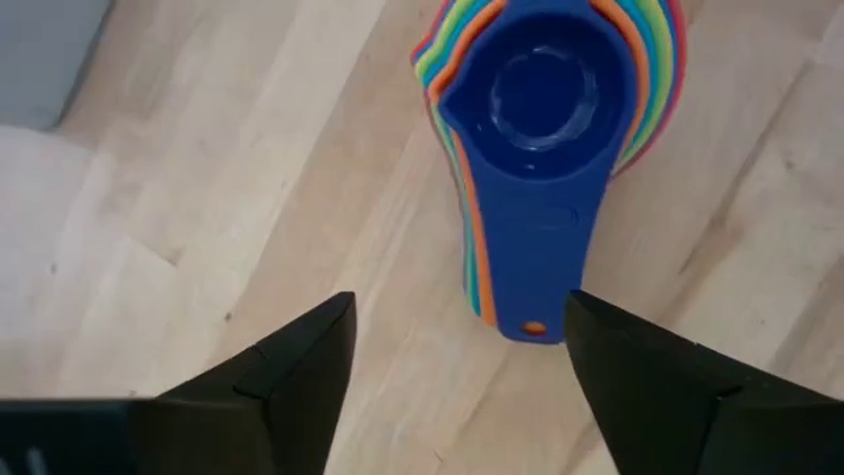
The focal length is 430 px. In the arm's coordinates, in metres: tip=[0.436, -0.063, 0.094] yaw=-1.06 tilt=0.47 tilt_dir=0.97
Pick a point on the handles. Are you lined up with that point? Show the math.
Handles: pixel (529, 269)
Going straight down, the gripper lands at: (484, 301)
Gap right in the picture ≈ 0.017 m
Gap up in the picture ≈ 0.011 m
Picture right, in the arm's axes = (cos(yaw), sin(yaw)) = (cos(-1.06), sin(-1.06)) = (0.489, -0.872)
Picture up, in the arm's axes = (-sin(yaw), cos(yaw)) = (0.872, 0.489)
Move = gap right · picture right + gap up · picture up = 0.017 · (0.489, -0.872) + 0.011 · (0.872, 0.489) = (0.018, -0.009) m
Target = tip + move = (0.436, -0.063) + (0.018, -0.009) = (0.454, -0.072) m
Distance to move = √(0.018² + (-0.009)²) = 0.02012 m
Lined up (within 0.02 m)? 0.02012 ≥ 0.02, so no
